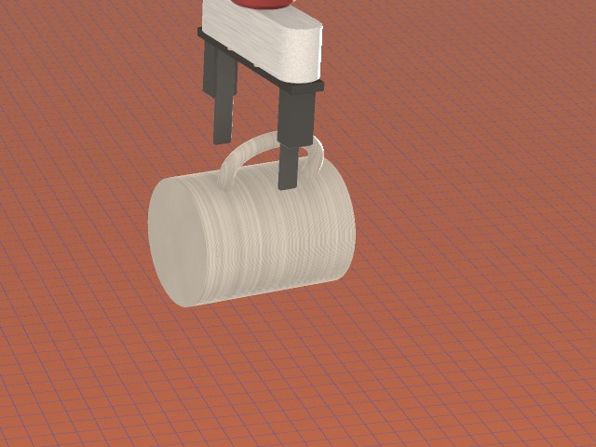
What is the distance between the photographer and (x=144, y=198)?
4395mm

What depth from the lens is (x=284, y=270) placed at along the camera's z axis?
4.950 ft

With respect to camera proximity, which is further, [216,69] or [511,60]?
[511,60]

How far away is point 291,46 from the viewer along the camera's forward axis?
1431 mm

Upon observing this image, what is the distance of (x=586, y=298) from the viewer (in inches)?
159.88

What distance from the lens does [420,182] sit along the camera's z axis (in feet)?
14.87

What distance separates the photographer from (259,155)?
4.63m

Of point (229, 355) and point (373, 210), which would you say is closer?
point (229, 355)

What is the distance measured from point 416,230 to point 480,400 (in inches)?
26.78

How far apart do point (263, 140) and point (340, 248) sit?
90 mm

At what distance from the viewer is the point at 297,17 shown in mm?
1450

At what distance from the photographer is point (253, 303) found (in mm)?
3985

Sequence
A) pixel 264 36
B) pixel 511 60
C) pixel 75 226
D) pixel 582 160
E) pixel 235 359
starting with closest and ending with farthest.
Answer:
pixel 264 36 < pixel 235 359 < pixel 75 226 < pixel 582 160 < pixel 511 60

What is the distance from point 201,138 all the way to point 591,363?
115.6cm

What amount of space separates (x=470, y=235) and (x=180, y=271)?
9.236 feet

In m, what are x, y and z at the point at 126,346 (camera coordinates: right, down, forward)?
(-0.267, 0.192, 3.807)

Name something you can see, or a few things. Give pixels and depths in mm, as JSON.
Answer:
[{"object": "mug", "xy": [250, 227], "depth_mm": 1488}]

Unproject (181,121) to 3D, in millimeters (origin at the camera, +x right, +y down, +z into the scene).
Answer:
(-228, -199, 4788)
